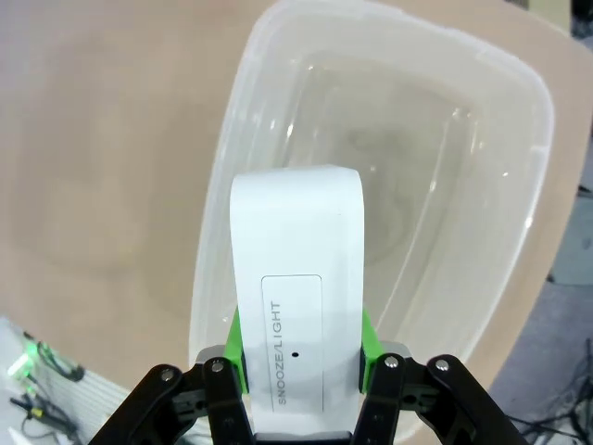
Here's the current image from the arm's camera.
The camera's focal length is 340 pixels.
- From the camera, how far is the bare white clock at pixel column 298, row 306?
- 115 millimetres
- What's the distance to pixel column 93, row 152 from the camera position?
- 337 millimetres
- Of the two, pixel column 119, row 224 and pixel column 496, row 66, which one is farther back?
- pixel column 119, row 224
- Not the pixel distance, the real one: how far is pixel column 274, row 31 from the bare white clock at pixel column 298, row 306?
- 169 millimetres
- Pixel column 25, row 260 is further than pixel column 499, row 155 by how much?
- 175 millimetres
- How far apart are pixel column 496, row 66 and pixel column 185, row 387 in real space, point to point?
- 240 millimetres
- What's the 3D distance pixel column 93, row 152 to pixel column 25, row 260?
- 244 millimetres
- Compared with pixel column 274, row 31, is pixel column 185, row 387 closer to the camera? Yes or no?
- yes
